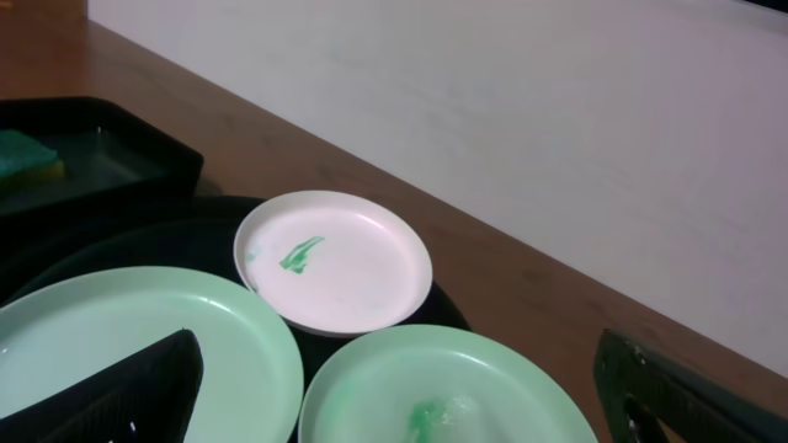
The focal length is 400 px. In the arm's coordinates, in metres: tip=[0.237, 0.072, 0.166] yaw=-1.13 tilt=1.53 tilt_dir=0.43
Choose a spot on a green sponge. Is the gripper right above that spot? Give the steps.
Green sponge: at (31, 164)
Spot straight below the gripper: below the picture
Offset right in the picture ≈ -0.290 m
Offset up in the picture ≈ 0.260 m
Picture right, in the arm's axes = (cos(yaw), sin(yaw)) = (cos(-1.13), sin(-1.13)) = (0.427, -0.904)
Picture up, in the arm's axes = (-sin(yaw), cos(yaw)) = (0.904, 0.427)
Move = offset right * picture right + offset up * picture up = -0.290 * (0.427, -0.904) + 0.260 * (0.904, 0.427) = (0.111, 0.373) m
Goal = tip + move = (0.237, 0.072) + (0.111, 0.373) = (0.348, 0.445) m
Length of the move = sqrt(0.111^2 + 0.373^2) = 0.389 m
Lined up (within 0.02 m)? 0.389 >= 0.02, so no
